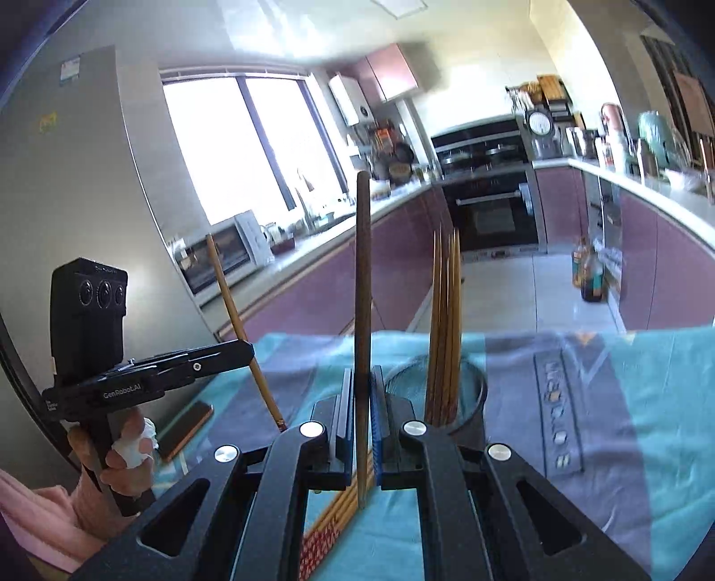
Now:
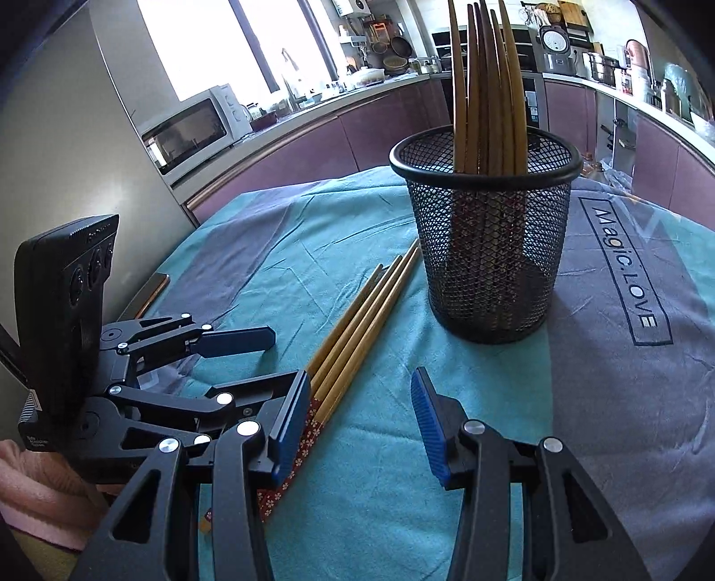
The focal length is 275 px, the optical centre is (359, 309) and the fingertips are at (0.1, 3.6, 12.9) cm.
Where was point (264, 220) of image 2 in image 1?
[293, 377]
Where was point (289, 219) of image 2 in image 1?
[314, 381]
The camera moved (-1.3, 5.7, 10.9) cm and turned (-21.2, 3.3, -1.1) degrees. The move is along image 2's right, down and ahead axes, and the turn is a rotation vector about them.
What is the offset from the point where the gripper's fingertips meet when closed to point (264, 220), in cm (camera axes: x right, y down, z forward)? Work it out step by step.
In image 1: (293, 377)
Lens distortion: too large to triangulate
Estimated depth ≈ 30.3 cm
Right of the camera ≈ -11.3 cm
Down from the camera ≈ -10.7 cm
From the fingertips = (right, down, depth) − fingertips = (-11.3, -10.7, 30.3) − (0.1, 3.6, 12.9) = (-11.4, -14.3, 17.4) cm
Between the fingers? no
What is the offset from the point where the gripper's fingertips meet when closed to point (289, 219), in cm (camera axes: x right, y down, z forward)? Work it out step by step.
In image 1: (314, 381)
Lens distortion: too large to triangulate
Estimated depth ≈ 28.0 cm
Right of the camera ≈ -7.5 cm
Down from the camera ≈ -9.8 cm
From the fingertips = (right, down, depth) − fingertips = (-7.5, -9.8, 28.0) − (0.1, 3.6, 12.9) = (-7.6, -13.4, 15.1) cm
Between the fingers? no
